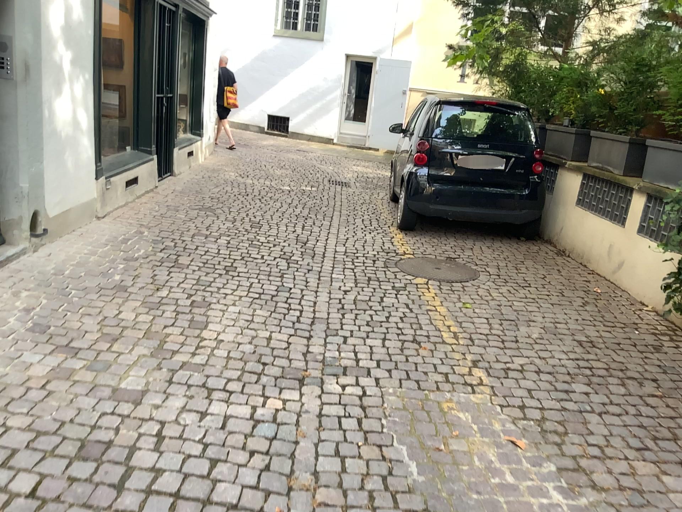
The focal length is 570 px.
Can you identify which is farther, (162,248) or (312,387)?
(162,248)

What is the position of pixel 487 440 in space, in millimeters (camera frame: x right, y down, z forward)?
(668, 806, 2488)

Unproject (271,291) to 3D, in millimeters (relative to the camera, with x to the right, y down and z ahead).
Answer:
(-457, 246, 4062)

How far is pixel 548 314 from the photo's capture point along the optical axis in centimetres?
412

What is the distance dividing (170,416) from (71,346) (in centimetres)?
81

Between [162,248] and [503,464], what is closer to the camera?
[503,464]

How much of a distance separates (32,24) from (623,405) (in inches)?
166

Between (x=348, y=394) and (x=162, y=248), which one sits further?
(x=162, y=248)

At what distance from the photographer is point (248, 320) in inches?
138

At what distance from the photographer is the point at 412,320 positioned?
380cm

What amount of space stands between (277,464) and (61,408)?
3.06 feet

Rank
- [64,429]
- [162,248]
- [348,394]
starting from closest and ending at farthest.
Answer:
1. [64,429]
2. [348,394]
3. [162,248]

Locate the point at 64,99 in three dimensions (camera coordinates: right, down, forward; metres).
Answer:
(-2.07, -1.20, 4.33)

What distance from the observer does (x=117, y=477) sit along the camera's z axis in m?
1.99

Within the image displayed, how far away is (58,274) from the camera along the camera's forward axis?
3.76 metres

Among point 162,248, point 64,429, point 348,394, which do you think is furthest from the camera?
point 162,248

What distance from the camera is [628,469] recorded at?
2377 mm

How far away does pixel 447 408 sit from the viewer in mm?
2727

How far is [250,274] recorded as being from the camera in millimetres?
4336

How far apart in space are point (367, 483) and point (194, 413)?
810mm

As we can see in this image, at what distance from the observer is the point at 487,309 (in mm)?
4125

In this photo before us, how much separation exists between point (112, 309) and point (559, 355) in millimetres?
2701

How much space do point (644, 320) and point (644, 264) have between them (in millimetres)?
713
